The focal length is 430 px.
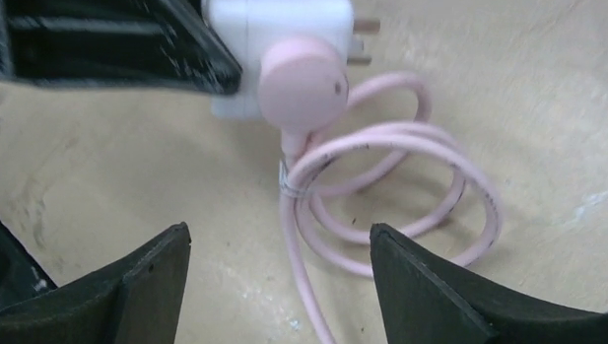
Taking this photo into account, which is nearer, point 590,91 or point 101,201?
point 590,91

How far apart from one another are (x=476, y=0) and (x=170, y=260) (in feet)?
0.71

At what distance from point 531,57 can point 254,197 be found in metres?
0.17

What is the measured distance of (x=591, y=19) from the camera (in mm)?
218

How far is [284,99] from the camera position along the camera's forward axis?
16.0cm

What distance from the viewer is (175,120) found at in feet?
0.99

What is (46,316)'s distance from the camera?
2.53 inches

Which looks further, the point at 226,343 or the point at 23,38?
the point at 226,343

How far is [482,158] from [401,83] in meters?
0.07

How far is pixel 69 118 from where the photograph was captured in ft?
1.13

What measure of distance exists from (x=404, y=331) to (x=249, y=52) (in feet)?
0.36

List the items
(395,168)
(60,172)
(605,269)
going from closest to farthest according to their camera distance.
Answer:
(605,269)
(395,168)
(60,172)

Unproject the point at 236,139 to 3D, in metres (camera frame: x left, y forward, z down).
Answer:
(0.045, 0.282, -0.022)

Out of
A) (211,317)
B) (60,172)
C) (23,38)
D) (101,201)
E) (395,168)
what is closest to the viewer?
(23,38)

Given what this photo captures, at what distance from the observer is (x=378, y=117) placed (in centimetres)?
25.0

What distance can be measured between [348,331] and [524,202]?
11.3cm

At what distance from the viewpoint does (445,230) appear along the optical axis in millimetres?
227

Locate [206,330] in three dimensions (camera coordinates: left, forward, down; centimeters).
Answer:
(6.1, 26.7, 9.9)

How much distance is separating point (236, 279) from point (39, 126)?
9.15 inches

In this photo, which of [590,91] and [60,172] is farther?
[60,172]

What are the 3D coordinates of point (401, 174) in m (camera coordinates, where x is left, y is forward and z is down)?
(-0.054, 0.241, 0.001)

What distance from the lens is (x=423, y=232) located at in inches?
9.11

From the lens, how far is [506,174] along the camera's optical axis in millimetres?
221
